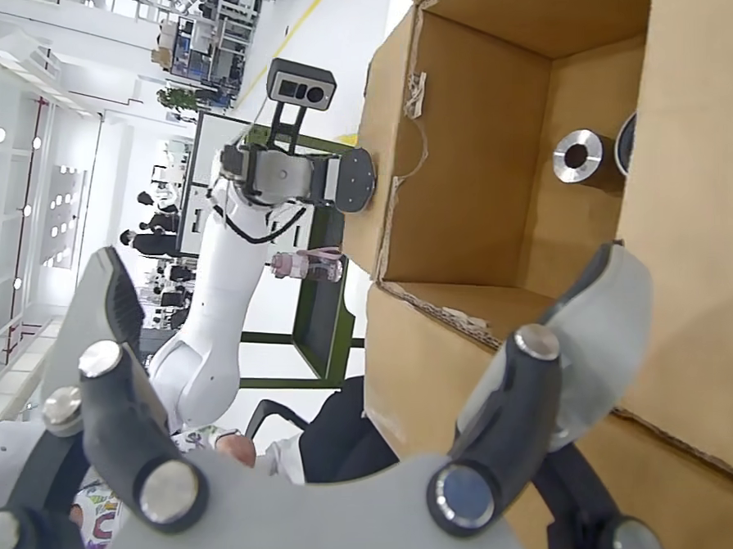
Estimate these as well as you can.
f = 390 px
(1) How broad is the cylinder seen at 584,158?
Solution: 0.041 meters
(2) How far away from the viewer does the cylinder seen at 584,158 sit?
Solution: 0.289 meters
